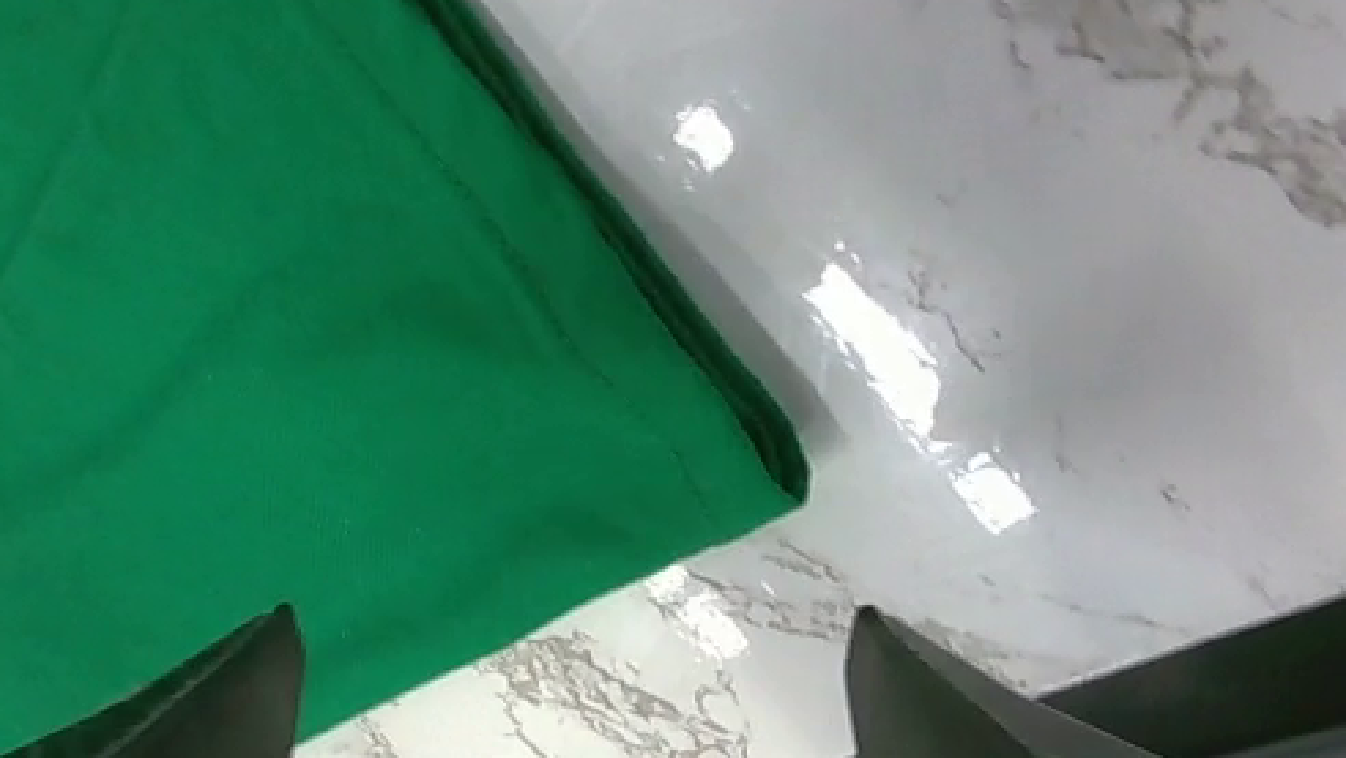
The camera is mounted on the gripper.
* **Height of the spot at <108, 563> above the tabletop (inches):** 0.0
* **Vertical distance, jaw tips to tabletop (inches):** 2.0
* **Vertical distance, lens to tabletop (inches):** 5.9
